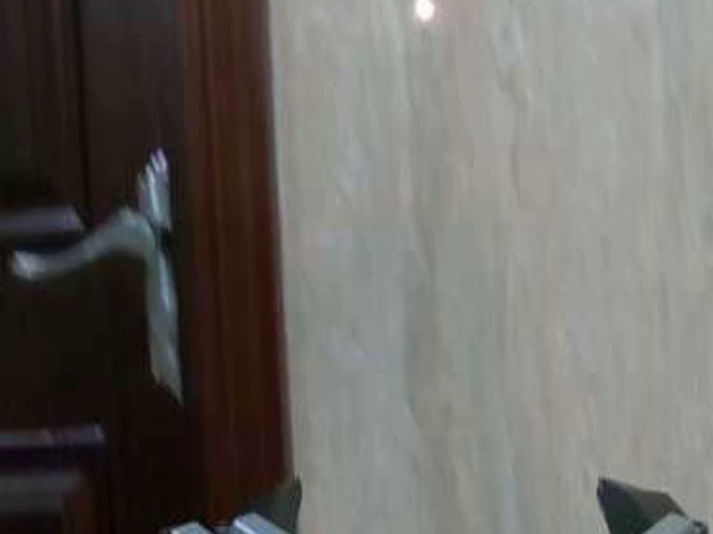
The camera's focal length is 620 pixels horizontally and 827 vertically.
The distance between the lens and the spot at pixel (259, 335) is 39.3 cm.
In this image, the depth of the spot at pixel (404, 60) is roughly 40.0 cm.
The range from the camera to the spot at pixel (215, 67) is 39.9 cm.
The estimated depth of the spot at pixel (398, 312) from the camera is 40.5 cm.
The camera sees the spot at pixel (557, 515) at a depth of 39.1 cm.
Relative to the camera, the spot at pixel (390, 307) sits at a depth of 40.6 cm.
